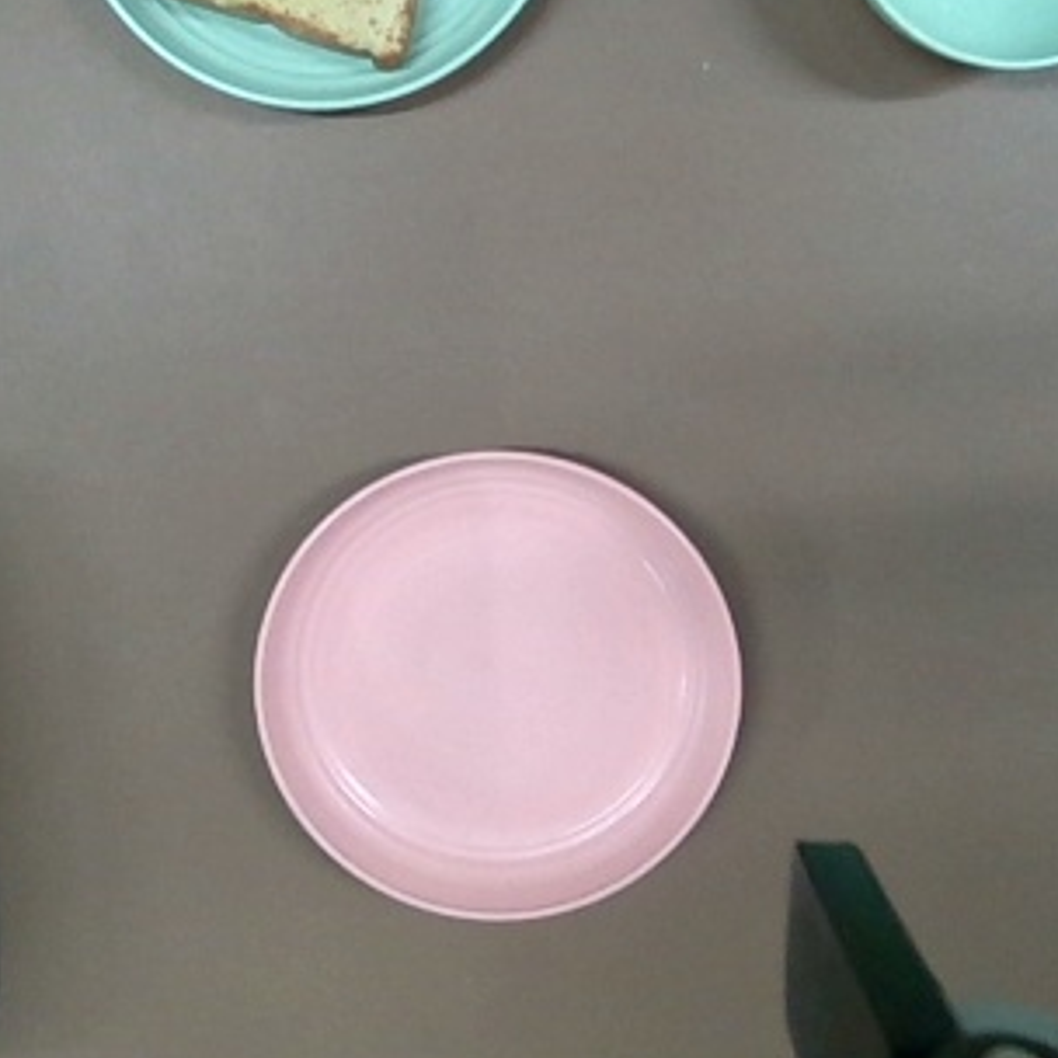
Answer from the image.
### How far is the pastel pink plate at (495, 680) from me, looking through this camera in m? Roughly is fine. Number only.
0.57

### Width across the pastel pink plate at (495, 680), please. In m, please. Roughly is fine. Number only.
0.20

